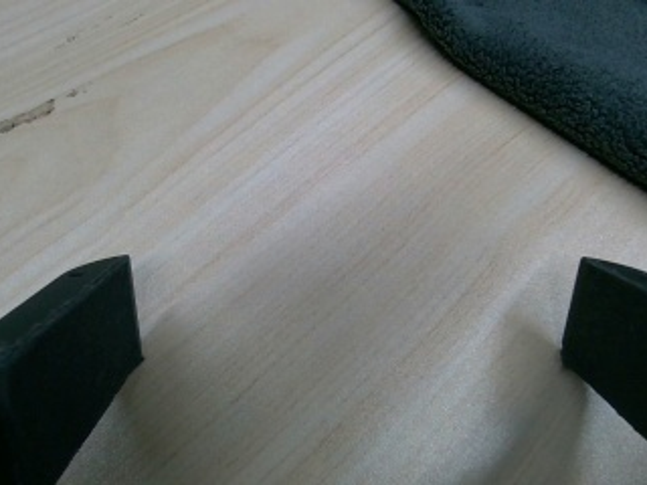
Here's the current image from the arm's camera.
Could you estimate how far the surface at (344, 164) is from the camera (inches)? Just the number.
4.7

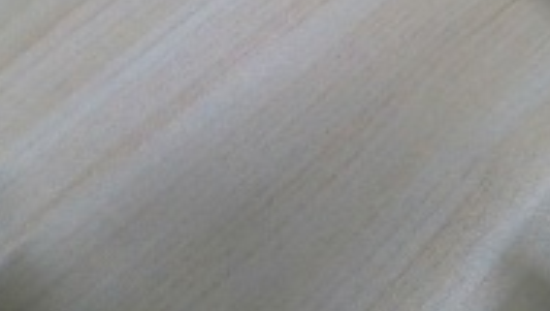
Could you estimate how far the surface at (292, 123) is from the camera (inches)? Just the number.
4.5

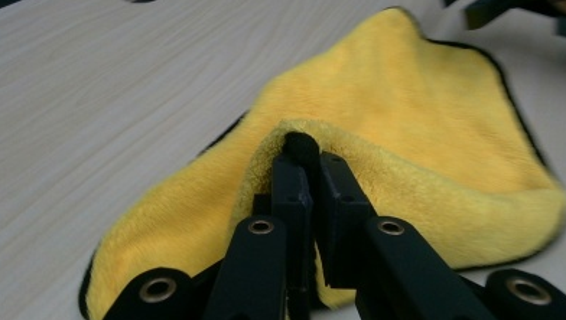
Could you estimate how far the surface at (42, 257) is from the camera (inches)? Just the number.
6.7

